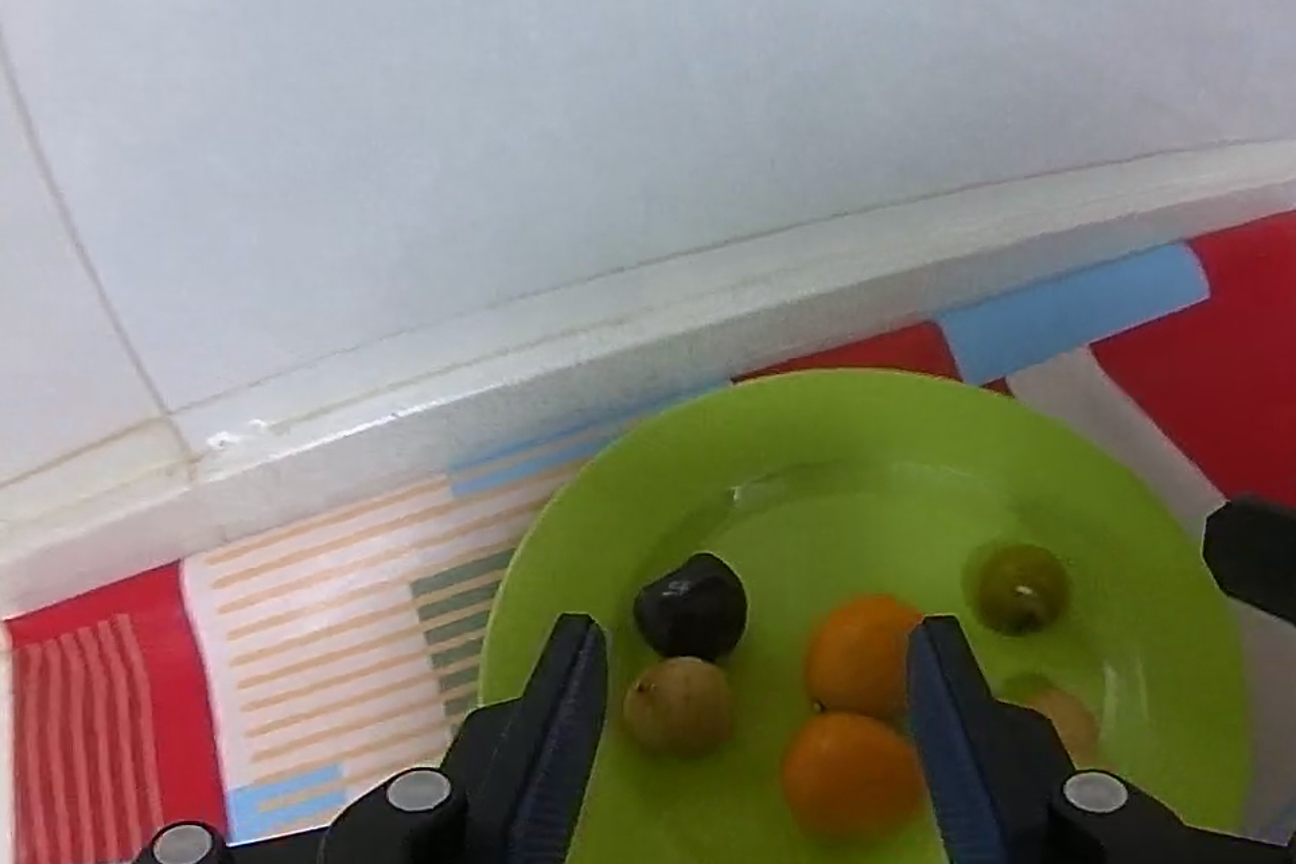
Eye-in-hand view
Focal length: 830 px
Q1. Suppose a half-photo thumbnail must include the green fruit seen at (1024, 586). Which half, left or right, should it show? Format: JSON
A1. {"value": "right"}

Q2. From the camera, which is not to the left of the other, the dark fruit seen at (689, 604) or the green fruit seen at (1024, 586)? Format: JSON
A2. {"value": "the green fruit"}

